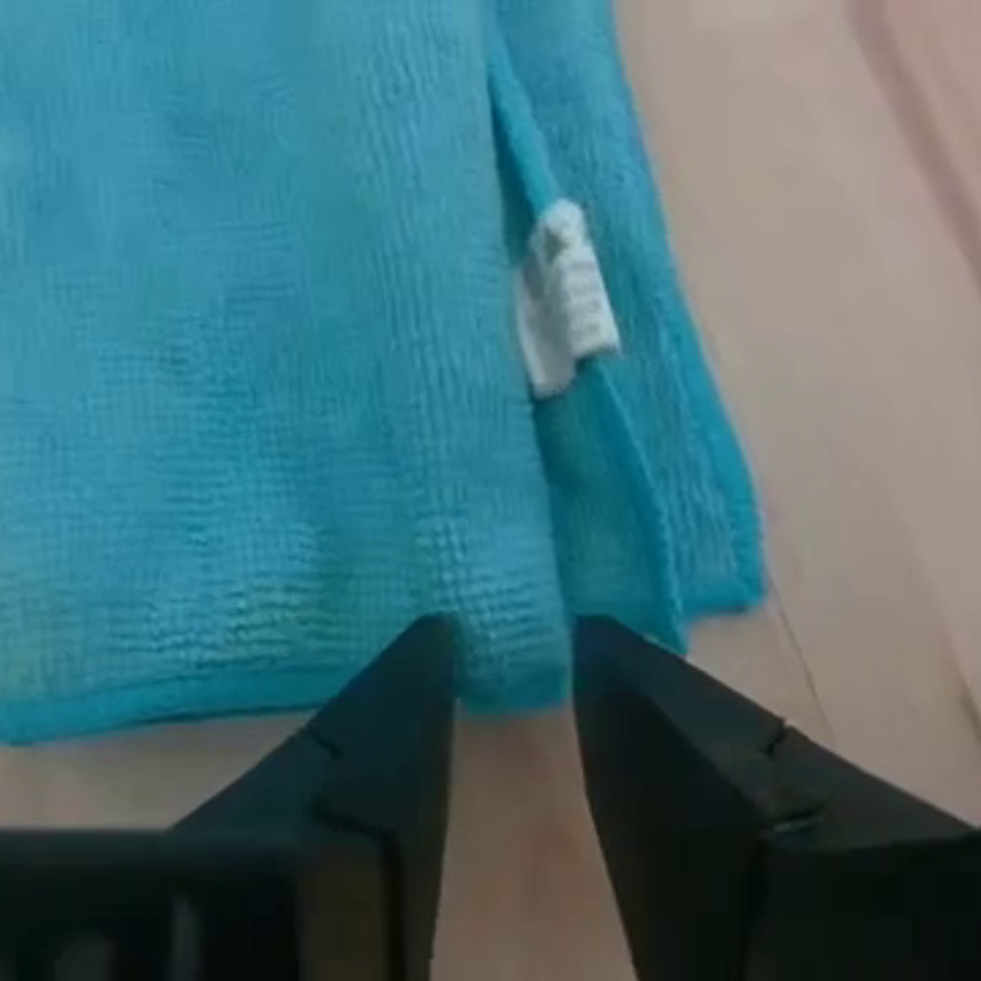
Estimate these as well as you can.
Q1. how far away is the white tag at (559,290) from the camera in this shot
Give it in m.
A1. 0.12 metres.

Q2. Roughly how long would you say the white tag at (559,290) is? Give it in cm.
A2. 2 centimetres.

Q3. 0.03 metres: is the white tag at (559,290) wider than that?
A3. No.

